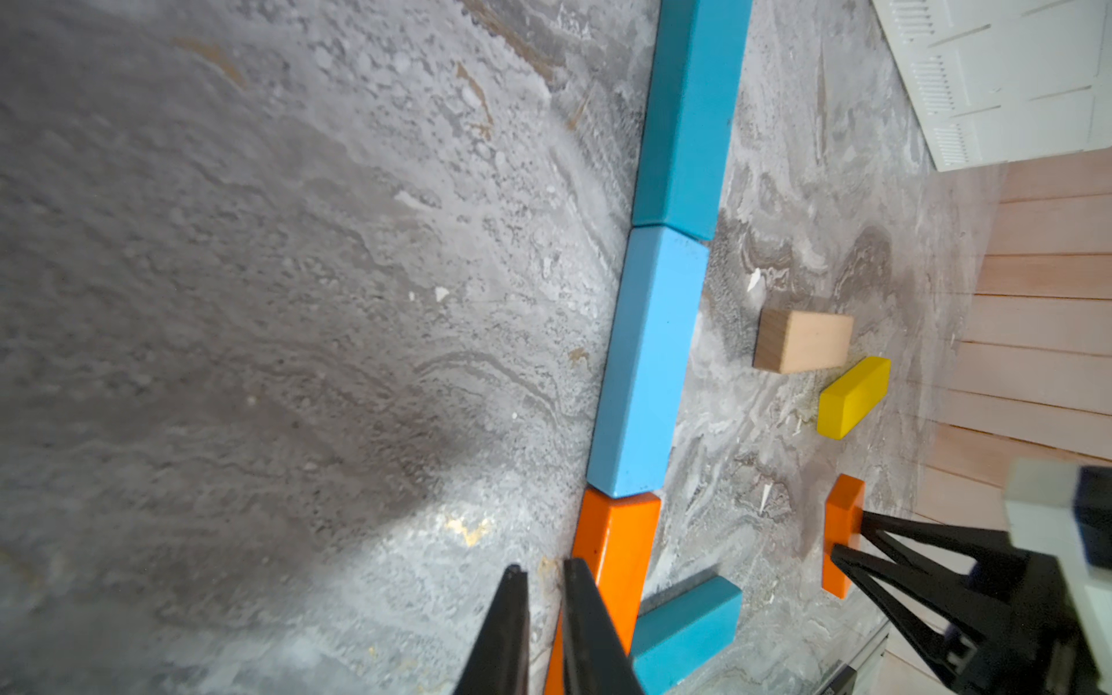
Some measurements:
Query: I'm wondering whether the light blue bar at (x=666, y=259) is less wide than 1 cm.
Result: No.
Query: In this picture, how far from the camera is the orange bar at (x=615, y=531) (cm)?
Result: 13.9 cm from the camera.
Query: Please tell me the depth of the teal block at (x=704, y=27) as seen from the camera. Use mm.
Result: That's 121 mm.
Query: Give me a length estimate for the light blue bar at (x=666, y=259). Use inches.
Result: Somewhere around 3.5 in.
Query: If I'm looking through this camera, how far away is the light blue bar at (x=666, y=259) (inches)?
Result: I'd say 5.1 in.
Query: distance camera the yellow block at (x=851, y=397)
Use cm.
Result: 26.3 cm.
